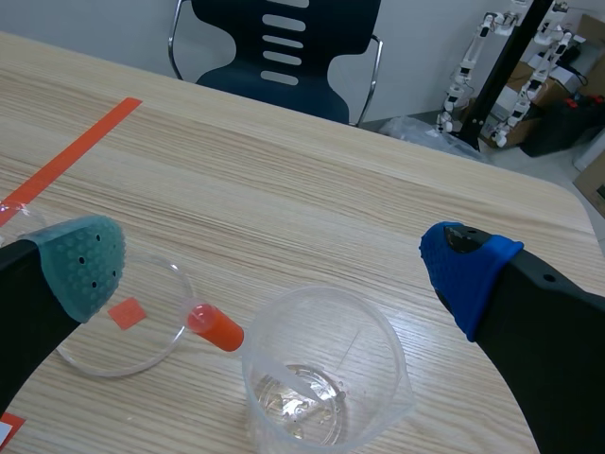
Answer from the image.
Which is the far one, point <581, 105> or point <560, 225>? point <581, 105>
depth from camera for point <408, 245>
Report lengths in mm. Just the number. 339
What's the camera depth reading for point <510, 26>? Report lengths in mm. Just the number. 1298
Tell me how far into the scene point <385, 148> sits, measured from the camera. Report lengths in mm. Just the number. 426
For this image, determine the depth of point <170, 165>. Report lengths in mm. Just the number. 364
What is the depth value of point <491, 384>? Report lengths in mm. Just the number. 266
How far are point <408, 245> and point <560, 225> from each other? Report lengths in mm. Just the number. 181
